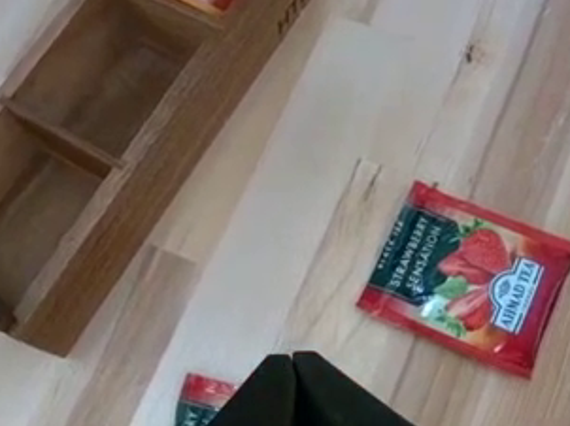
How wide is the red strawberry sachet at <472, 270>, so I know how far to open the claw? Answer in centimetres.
7.4 cm.

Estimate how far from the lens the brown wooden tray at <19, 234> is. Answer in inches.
11.8 in.

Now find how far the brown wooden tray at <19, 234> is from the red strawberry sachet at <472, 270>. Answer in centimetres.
21.2 cm.

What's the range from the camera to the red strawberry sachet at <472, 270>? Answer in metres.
0.264 m.

